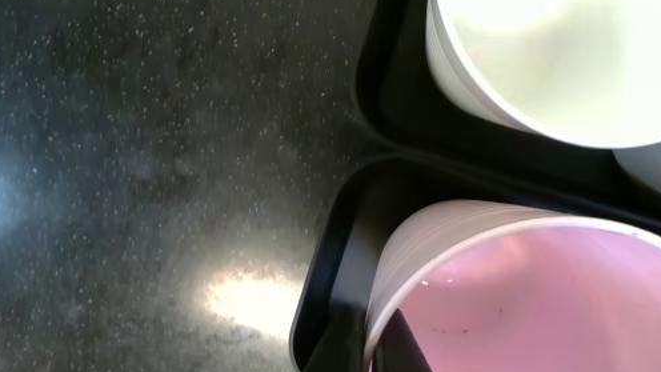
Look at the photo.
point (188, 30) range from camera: 180 millimetres
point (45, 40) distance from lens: 184 millimetres
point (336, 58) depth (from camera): 177 millimetres
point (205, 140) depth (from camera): 183 millimetres
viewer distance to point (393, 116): 178 millimetres
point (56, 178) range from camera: 188 millimetres
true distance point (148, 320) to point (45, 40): 125 millimetres
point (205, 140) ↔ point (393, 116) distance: 79 millimetres
